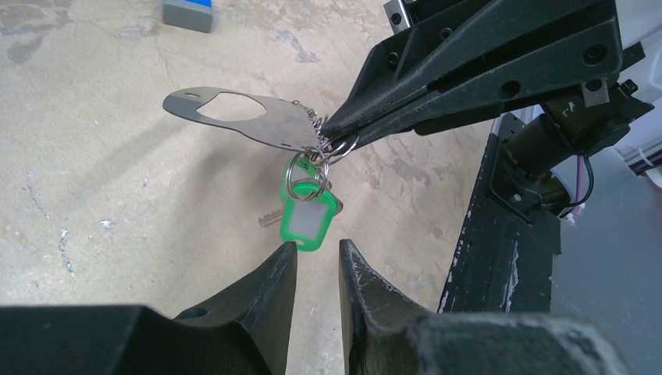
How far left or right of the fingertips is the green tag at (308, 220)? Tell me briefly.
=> Maybe 0.2 inches to the left.
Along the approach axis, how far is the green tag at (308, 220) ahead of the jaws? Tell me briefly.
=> Approx. 0.3 inches.
